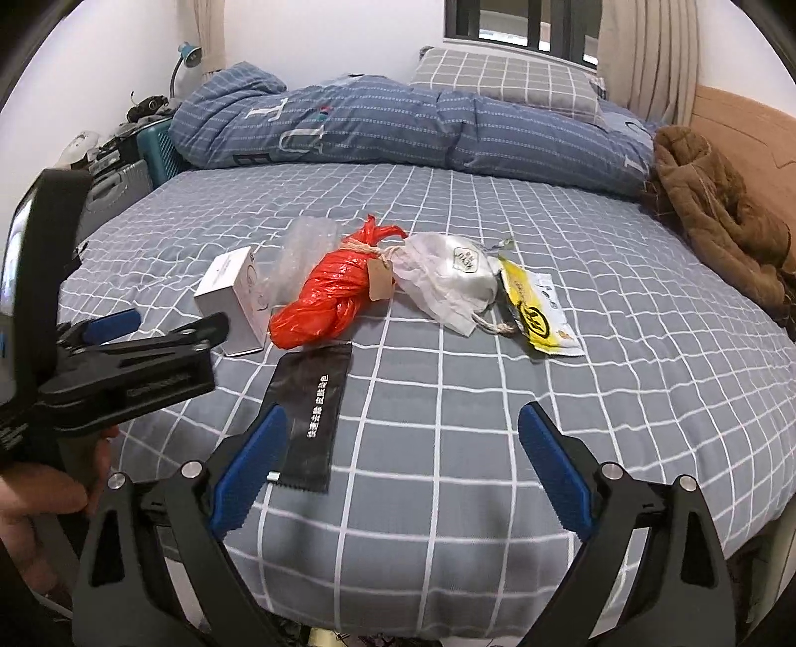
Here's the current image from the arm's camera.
Horizontal move in the image needed to bring the red plastic bag at column 333, row 295 to the yellow packet: right.
As the camera sees it, getting the red plastic bag at column 333, row 295 to the white pouch at column 446, row 274 takes a move of 0.094m to the right, 0.023m up and 0.046m forward.
